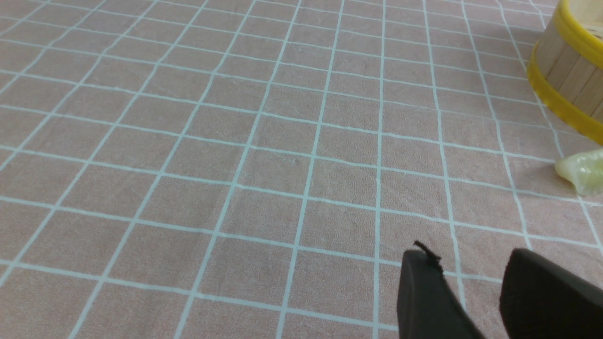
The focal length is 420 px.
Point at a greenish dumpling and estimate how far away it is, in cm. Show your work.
Pixel: (581, 170)
Endpoints: (577, 153), (587, 196)
Size in the image = √((587 - 577)² + (196 - 153)²) = 44 px
Actual size ≈ 3.3 cm
Distance = focal length · actual size / size in the image = 420 · 3.3 / 44 = 31.5 cm
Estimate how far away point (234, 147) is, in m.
0.311
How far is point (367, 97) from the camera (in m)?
0.376
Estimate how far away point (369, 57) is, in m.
0.426
